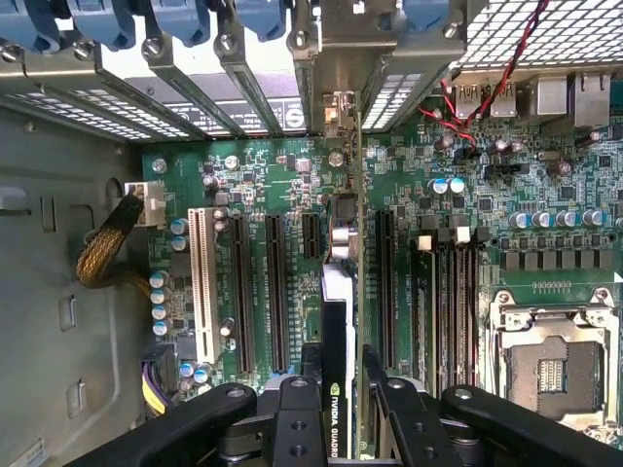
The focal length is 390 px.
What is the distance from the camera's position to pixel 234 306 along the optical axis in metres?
0.218

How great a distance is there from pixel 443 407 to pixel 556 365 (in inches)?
6.24

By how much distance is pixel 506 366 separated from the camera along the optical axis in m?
0.219

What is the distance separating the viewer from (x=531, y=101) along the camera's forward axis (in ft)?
0.616

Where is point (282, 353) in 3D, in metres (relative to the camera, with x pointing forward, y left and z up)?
(0.220, 0.017, -0.066)

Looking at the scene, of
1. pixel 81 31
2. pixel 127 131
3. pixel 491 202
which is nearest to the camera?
pixel 81 31

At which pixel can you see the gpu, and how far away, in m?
[343,321], 0.141 m

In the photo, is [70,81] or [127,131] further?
[127,131]

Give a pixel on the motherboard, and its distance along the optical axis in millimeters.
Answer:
(545,224), 205 millimeters

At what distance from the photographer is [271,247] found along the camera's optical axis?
21.4 cm

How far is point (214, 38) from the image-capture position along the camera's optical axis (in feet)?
0.337

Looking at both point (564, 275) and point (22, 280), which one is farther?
point (564, 275)

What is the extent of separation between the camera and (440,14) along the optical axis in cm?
9.4

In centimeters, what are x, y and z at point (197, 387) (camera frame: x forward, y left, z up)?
(22.4, 6.7, -8.8)

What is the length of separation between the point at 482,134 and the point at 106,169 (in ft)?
0.650

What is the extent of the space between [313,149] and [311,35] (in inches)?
4.28

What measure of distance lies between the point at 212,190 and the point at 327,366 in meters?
0.122

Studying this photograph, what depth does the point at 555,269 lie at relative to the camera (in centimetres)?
21.5

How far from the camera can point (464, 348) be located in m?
0.219
